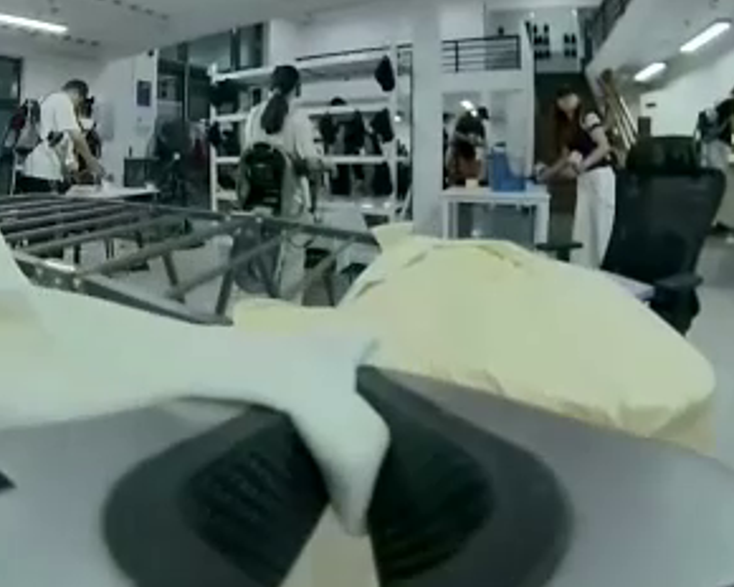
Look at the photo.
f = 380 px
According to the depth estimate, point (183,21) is 3.67 metres from the camera.
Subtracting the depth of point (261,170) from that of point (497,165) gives 0.85 metres.
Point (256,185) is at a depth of 1.92 metres.
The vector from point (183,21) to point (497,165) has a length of 4.25 metres.
